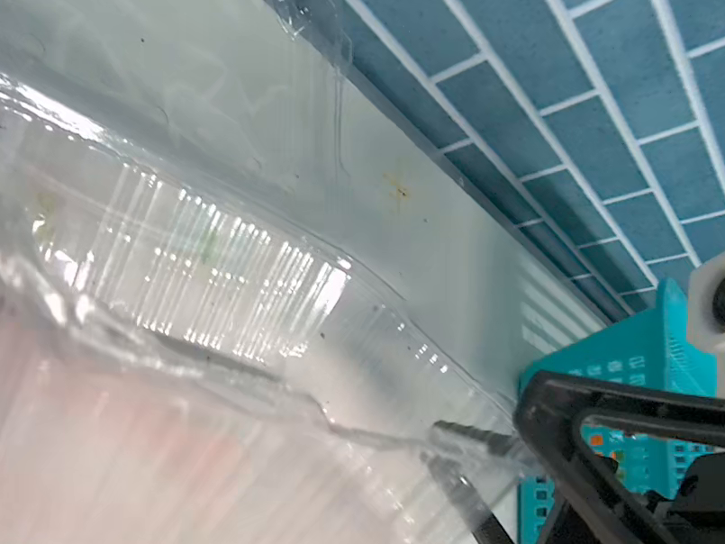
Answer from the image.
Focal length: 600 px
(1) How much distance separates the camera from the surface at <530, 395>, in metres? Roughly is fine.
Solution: 0.17 m
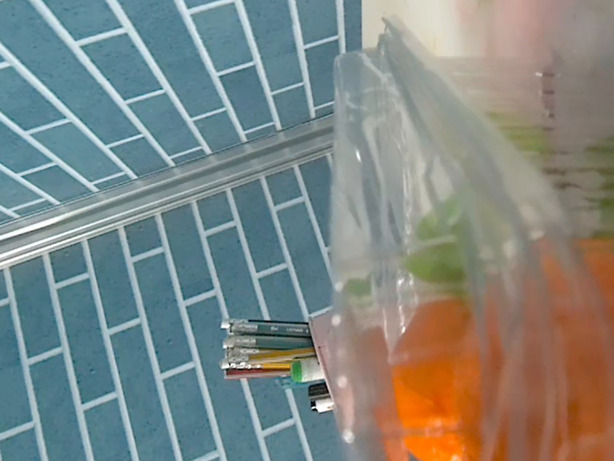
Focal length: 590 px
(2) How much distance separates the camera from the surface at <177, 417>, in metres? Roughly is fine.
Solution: 0.66 m
